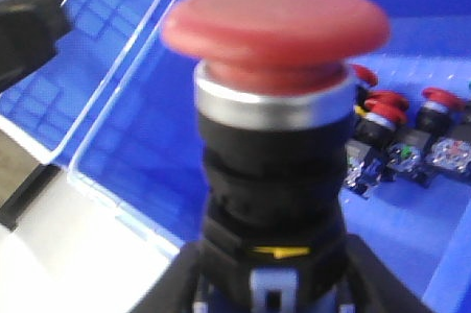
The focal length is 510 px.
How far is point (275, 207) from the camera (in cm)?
8.7
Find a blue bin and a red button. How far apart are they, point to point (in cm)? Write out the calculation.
Blue bin: at (117, 1), depth ~ 94.8 cm
Red button: at (268, 41), depth ~ 7.5 cm
Difference across the image ~ 35.4 cm
Depth difference = 94.8 - 7.5 = 87.3 cm
Distance = sqrt(difference across the image**2 + depth difference**2) = sqrt(35.4**2 + 87.3**2) = 94.2 cm
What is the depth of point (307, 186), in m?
0.09
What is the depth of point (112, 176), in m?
0.54
